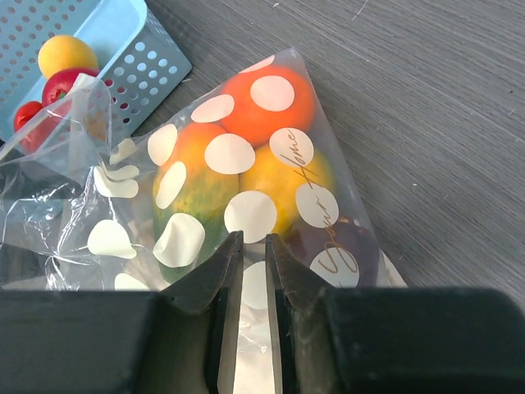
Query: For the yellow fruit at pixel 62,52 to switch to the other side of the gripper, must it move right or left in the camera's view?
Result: Right.
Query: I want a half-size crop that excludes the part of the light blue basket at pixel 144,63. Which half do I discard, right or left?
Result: Left.
